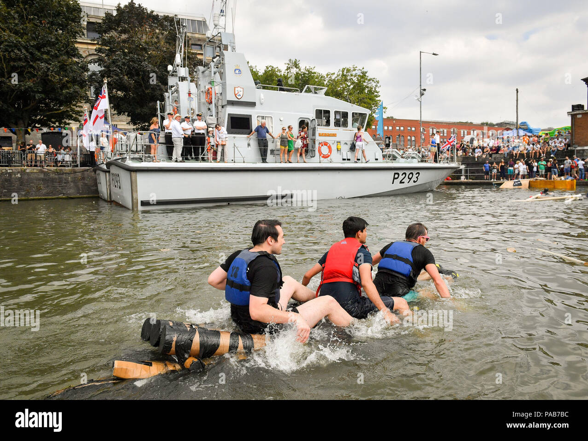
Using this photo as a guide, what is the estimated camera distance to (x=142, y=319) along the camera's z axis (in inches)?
178

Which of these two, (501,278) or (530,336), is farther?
(501,278)

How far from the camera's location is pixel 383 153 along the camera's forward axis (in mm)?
19225

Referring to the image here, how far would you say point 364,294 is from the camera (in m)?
5.32

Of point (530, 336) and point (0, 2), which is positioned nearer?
point (530, 336)

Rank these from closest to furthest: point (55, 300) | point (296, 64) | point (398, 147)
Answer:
point (55, 300), point (296, 64), point (398, 147)

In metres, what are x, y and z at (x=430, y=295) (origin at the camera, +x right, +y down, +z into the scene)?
(1.78, 0.98, 5.32)

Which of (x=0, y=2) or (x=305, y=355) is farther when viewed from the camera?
(x=0, y=2)

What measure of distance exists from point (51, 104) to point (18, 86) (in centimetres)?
344

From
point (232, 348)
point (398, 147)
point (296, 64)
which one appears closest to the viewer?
point (232, 348)

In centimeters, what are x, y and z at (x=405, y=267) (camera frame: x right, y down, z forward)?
(135, 57, 497)

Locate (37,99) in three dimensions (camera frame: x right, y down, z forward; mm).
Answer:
(-14712, -6907, 23330)

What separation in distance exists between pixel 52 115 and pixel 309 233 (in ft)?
79.4

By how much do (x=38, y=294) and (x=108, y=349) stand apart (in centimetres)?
223

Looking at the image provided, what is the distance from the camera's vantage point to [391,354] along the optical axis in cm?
374

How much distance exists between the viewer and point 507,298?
515 centimetres

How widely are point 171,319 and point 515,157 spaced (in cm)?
3176

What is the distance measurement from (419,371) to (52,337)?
3510 mm

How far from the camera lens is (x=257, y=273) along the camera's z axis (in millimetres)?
3498

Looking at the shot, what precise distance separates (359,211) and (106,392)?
36.5ft

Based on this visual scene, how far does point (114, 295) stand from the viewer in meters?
5.31

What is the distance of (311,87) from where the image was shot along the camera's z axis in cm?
1707

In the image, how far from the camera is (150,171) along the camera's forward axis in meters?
13.5
